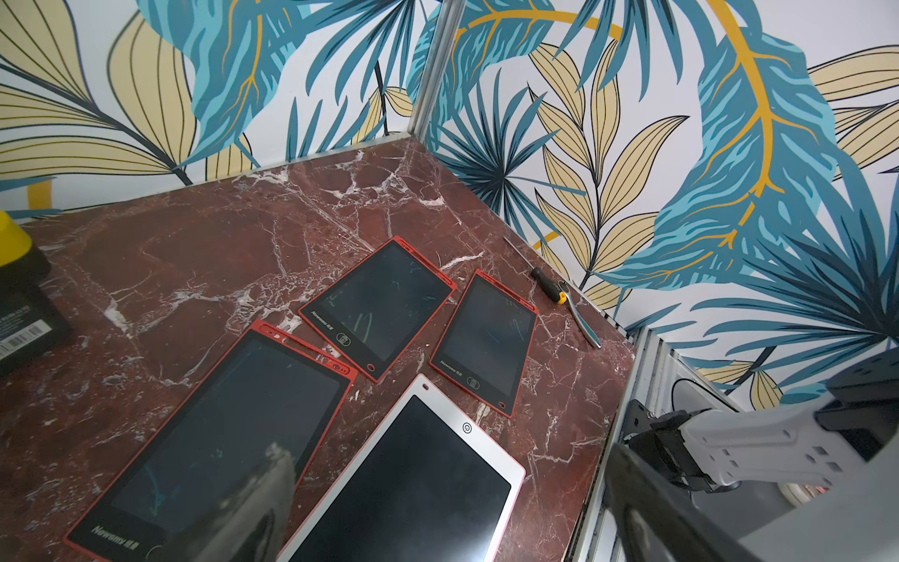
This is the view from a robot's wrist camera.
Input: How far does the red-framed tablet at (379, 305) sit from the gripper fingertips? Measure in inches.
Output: 15.8 in
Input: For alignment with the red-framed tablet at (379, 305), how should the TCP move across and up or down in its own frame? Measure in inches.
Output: 4.2 in to the left, 6.4 in down
